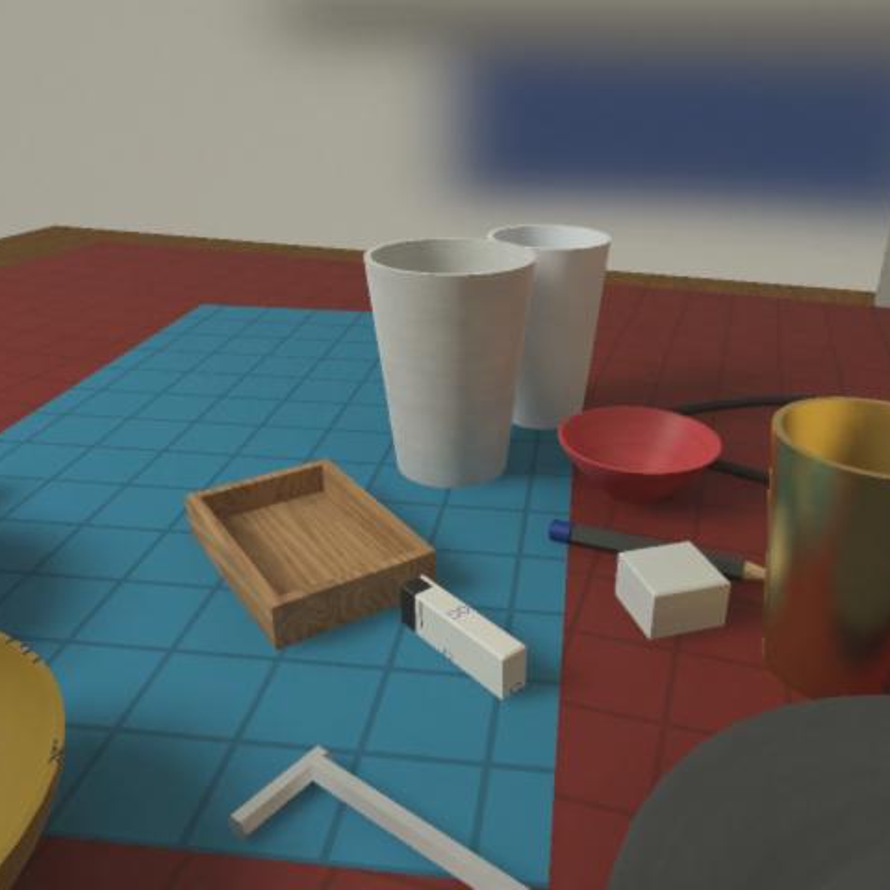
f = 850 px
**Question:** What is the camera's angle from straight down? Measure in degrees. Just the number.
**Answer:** 65

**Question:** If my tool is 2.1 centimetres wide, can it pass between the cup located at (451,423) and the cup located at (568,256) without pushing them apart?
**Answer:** No.

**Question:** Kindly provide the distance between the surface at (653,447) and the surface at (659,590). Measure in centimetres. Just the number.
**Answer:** 14.6

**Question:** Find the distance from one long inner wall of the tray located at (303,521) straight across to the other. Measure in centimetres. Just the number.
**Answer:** 6.0

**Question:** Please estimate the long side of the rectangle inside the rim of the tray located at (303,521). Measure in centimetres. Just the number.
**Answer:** 9.3

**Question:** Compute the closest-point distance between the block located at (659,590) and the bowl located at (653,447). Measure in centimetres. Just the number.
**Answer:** 4.5

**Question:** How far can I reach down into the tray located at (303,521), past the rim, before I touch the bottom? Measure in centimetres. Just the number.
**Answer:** 1.4

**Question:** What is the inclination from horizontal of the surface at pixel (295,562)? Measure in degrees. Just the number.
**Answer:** 0

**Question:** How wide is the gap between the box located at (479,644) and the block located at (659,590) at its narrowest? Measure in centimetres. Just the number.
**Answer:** 5.5

